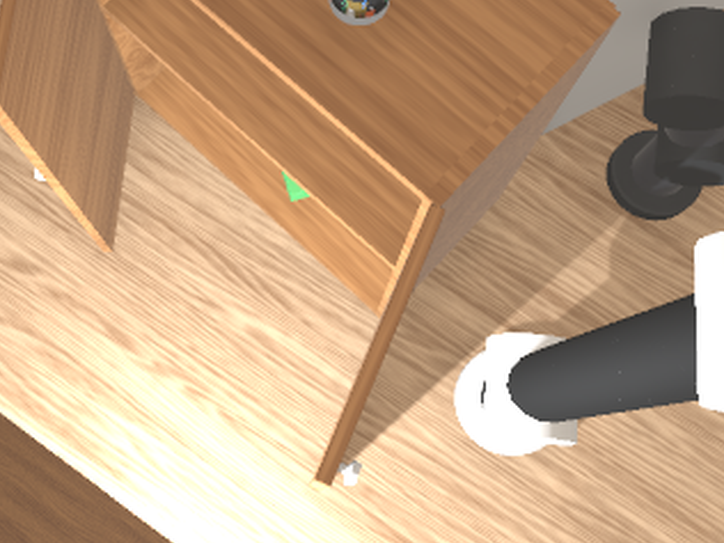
**Question:** How far back from the lens is the point at (108,92) in m?
**Answer:** 1.29

**Question:** Report the depth value at the point at (557,154). (in m)
**Answer:** 1.49

**Question:** which is nearer, the point at (209,67) or the point at (459,418)
**Answer:** point at (209,67)

**Question:** what is distance of the point at (170,534) to the camera
(in m)
**Answer:** 1.34

**Question:** What distance is the point at (706,218) from the camera at in m?
**Answer:** 1.48

